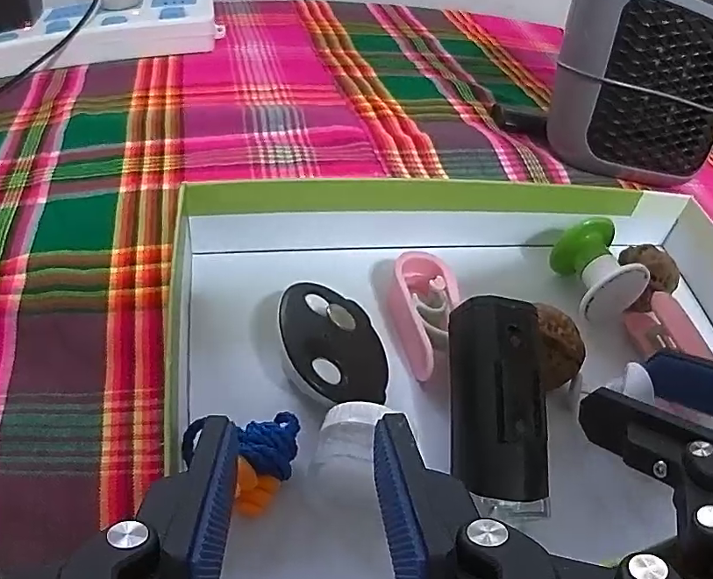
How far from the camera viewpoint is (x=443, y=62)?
0.377 meters

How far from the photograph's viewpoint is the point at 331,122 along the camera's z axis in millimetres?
287

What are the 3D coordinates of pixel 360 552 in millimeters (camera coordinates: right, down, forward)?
(2, 73, 138)

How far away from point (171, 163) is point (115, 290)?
0.082 m

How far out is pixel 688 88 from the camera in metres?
0.240

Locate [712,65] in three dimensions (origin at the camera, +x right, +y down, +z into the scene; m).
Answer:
(0.199, -0.121, 0.231)

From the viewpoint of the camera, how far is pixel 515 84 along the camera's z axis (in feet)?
1.208

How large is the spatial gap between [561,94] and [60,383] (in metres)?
0.274

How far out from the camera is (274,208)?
19.4 centimetres

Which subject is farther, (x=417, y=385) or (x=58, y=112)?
(x=58, y=112)

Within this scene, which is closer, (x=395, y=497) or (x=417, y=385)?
(x=395, y=497)

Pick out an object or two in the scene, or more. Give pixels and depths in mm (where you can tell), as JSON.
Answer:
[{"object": "ribbed cap", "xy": [354, 415], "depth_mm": 137}, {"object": "oval case", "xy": [331, 347], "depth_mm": 159}, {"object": "knotted cord", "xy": [266, 448]}]

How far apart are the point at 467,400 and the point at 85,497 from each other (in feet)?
0.373

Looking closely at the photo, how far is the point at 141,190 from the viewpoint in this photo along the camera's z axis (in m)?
0.227

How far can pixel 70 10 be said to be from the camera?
0.321 m

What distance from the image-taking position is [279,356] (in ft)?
0.585

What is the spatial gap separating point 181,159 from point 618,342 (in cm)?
21.5
